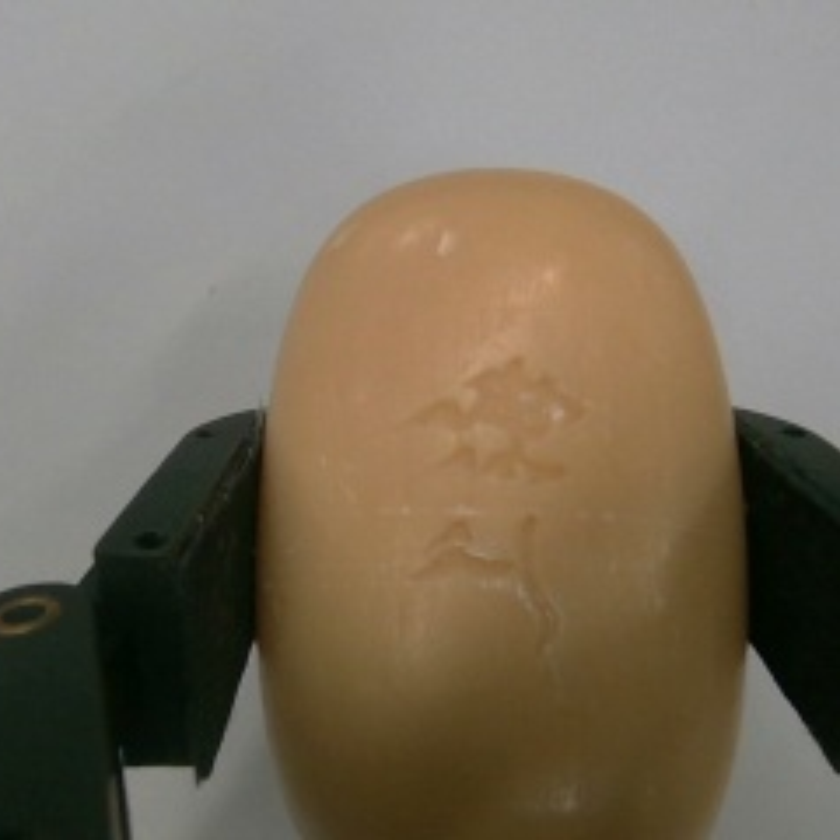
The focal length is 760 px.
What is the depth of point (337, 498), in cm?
7.9
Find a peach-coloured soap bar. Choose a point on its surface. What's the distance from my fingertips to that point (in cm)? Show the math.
Where the fingertips would meet: pixel (474, 470), depth ≈ 11.4 cm
Peach-coloured soap bar: pixel (505, 530), depth ≈ 7.5 cm
Ahead = object depth - fingertip depth = 7.5 - 11.4 = -3.9 cm
Right of the fingertips ≈ 0.0 cm
Down from the fingertips ≈ 0.3 cm
Straight-line distance = √(ahead² + right² + down²) = √((-3.9)² + 0.0² + 0.3²) = 3.9 cm
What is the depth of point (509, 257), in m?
0.083
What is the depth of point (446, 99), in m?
0.168
